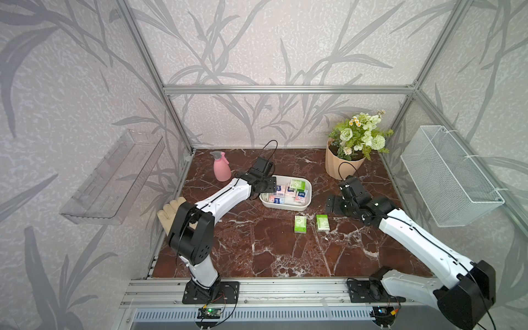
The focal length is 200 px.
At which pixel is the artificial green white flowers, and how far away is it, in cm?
(352, 135), 89.7 cm
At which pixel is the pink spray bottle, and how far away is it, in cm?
(222, 172), 104.7 cm
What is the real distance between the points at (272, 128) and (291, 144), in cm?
17.1
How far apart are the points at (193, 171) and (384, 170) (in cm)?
107.3
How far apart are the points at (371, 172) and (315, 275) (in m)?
0.632
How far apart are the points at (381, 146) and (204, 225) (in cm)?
76.6
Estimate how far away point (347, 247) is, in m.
0.859
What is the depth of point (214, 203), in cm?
51.5
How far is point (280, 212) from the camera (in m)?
0.964
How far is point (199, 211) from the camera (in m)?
0.491
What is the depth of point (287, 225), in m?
0.921
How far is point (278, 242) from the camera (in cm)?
87.8
